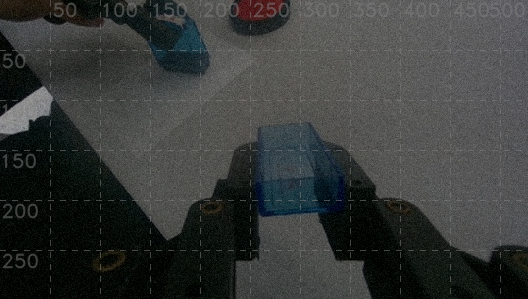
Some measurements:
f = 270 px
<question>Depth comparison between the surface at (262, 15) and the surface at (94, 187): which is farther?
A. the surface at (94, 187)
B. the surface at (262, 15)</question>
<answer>B.</answer>
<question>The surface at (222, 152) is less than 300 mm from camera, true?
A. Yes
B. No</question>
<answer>A.</answer>
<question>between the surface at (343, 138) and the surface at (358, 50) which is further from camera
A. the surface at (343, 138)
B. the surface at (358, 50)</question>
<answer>B.</answer>
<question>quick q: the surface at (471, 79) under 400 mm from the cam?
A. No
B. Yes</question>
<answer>B.</answer>
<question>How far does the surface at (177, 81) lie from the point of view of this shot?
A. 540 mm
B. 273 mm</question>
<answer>B.</answer>
